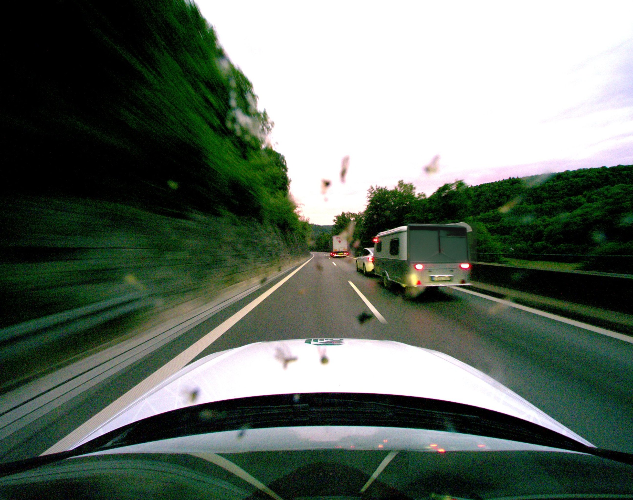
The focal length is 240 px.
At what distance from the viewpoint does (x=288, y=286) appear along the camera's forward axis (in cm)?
1027

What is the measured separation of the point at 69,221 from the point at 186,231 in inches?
110

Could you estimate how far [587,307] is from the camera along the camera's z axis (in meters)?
5.10

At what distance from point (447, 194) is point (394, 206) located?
45.3ft

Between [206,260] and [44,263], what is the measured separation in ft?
12.5

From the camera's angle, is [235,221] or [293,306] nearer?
[293,306]

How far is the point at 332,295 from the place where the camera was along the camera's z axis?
7938 mm

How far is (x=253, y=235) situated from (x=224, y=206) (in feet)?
11.4

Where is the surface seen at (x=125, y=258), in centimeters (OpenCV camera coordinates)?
(-395, 19, 479)

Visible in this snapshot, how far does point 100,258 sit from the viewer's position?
4615 millimetres

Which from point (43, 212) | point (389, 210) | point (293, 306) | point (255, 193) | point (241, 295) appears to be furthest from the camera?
point (389, 210)

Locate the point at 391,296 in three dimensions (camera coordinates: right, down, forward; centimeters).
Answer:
(224, 149, 756)

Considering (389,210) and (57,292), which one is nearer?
(57,292)

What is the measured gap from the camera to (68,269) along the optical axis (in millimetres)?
4382

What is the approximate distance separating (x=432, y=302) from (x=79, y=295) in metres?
7.85

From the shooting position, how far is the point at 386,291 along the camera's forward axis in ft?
27.1

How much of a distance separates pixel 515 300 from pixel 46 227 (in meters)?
10.5

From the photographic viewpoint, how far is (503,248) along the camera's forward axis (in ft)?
199

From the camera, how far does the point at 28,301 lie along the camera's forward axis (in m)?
3.91

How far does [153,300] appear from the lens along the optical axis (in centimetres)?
505

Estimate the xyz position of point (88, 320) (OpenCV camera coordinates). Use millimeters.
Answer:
(-3316, 1015, 3381)

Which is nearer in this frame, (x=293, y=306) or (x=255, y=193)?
(x=293, y=306)

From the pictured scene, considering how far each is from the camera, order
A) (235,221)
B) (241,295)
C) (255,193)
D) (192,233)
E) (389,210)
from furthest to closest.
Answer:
1. (389,210)
2. (255,193)
3. (235,221)
4. (241,295)
5. (192,233)
